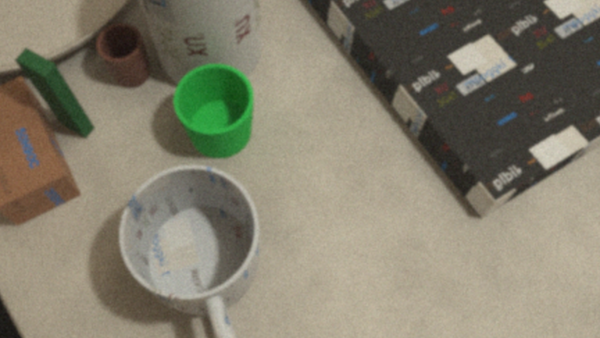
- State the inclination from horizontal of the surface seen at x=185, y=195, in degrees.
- 87 degrees
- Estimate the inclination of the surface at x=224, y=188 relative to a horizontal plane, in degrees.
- 89 degrees
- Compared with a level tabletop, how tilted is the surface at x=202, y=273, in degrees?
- 0 degrees
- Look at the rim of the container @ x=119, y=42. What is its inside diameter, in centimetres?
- 2.6 cm
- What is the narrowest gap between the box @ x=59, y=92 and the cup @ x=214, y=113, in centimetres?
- 6.3 cm
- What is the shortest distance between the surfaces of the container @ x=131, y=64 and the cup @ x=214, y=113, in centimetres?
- 4.2 cm
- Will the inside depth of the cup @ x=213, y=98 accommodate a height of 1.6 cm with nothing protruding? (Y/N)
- Y
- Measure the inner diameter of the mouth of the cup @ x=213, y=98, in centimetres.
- 4.4 cm
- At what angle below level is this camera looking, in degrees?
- 66 degrees
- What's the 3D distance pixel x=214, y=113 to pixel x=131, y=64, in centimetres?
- 6.4 cm
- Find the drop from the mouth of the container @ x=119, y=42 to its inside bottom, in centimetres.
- 3.4 cm
